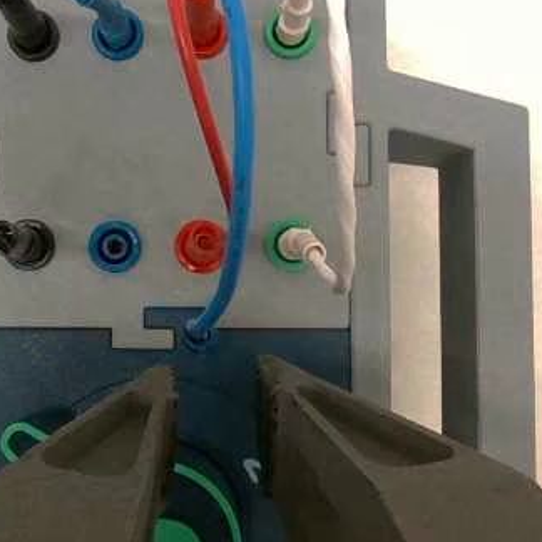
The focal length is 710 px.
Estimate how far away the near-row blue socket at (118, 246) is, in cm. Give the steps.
Actual span ≈ 1.4 cm
Edge pixels: (87, 246), (141, 246)
Span in pixels = 141 − 87 = 54 px
Distance from the camera = focal length × actual span / span in pixels = 710 × 1.4 / 54 = 18.4 cm
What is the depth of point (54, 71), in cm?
19.2
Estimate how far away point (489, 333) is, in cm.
18.4
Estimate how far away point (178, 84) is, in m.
0.19
